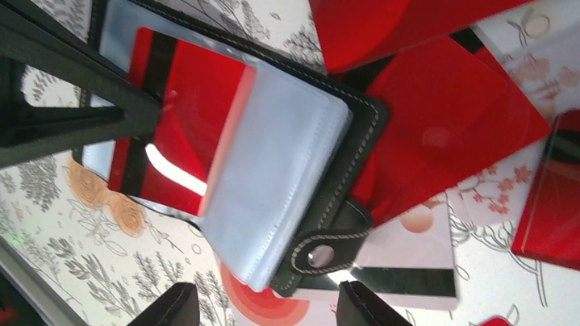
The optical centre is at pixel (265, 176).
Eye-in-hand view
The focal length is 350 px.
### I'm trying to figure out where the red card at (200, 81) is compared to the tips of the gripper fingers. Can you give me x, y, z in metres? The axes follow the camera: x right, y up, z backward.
(-0.032, 0.078, -0.063)

